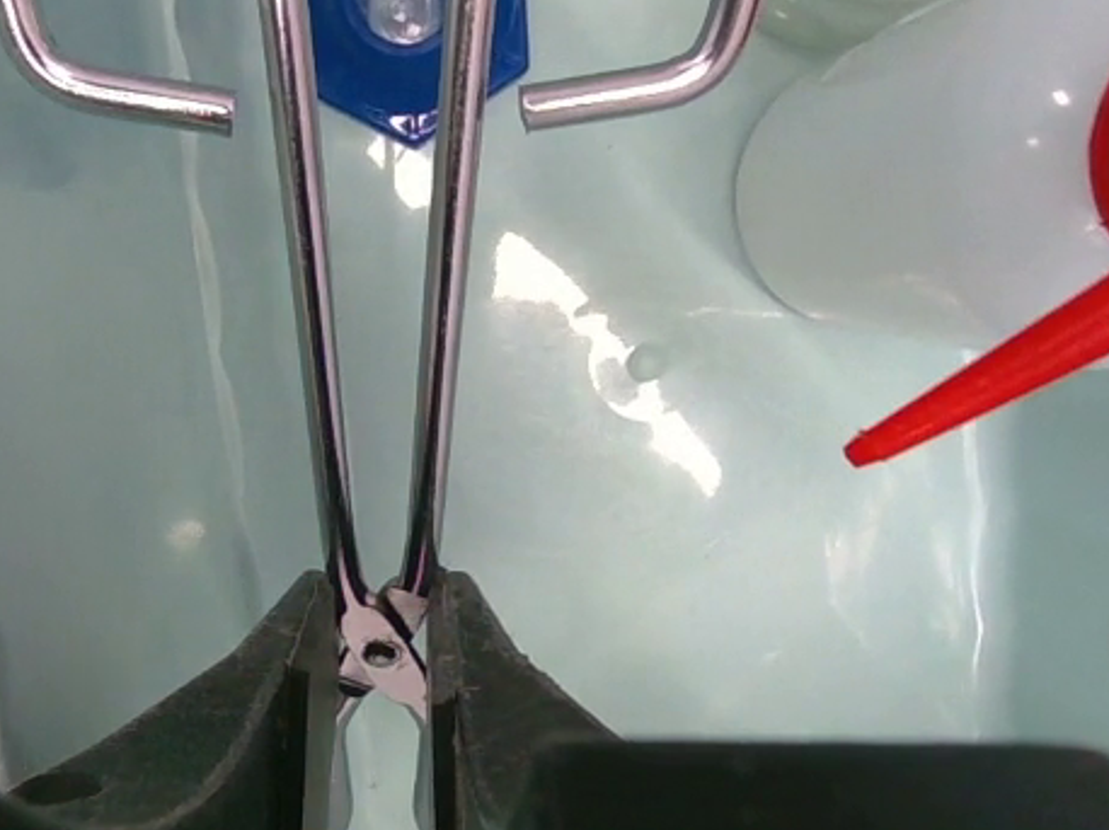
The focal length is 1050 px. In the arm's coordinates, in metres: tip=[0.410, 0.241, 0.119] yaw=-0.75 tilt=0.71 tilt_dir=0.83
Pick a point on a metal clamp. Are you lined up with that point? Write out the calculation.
Metal clamp: pixel (144, 98)
Where the gripper would land if it went straight down: (380, 594)
Offset right in the picture: about -0.025 m
Offset up in the picture: about 0.064 m
Picture right, in the arm's axes = (cos(yaw), sin(yaw)) = (cos(-0.75), sin(-0.75)) = (0.732, -0.682)
Picture up, in the arm's axes = (-sin(yaw), cos(yaw)) = (0.682, 0.732)
Move = offset right * picture right + offset up * picture up = -0.025 * (0.732, -0.682) + 0.064 * (0.682, 0.732) = (0.025, 0.064) m
New position = tip + move = (0.410, 0.241) + (0.025, 0.064) = (0.435, 0.305) m
Length of the move = sqrt(0.025^2 + 0.064^2) = 0.069 m
Lined up (within 0.02 m)? 0.069 >= 0.02, so no
